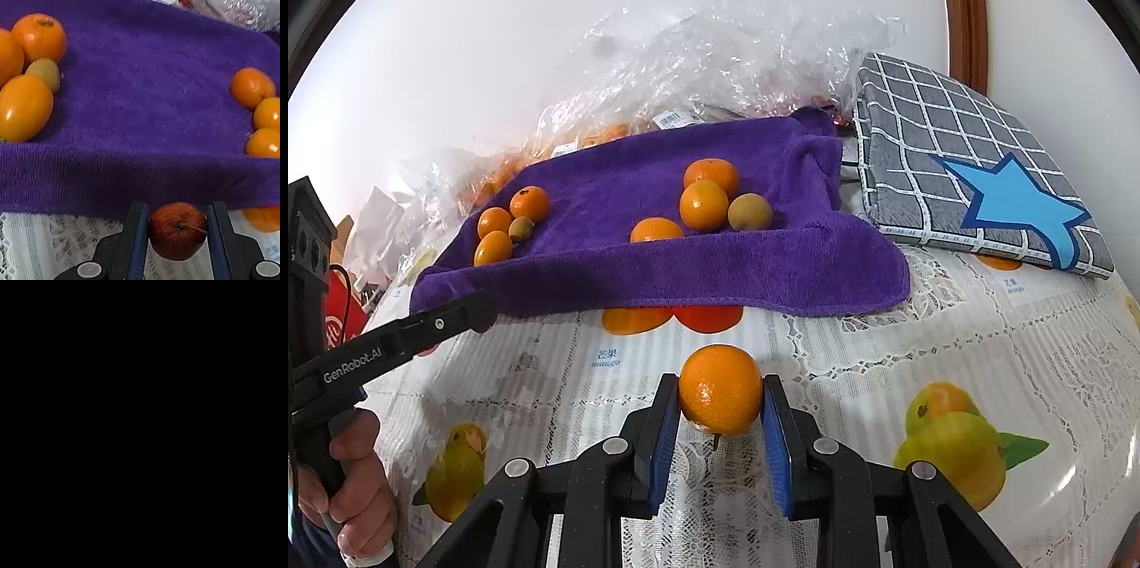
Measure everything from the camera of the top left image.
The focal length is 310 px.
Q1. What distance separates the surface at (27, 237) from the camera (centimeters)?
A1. 13.5

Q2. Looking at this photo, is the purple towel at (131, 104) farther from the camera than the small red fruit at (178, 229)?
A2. Yep

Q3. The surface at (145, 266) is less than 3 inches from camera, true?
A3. Nope

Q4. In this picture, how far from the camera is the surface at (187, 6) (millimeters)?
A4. 344

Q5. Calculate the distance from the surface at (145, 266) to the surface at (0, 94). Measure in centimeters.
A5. 11.5

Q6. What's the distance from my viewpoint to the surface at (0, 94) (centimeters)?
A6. 15.3

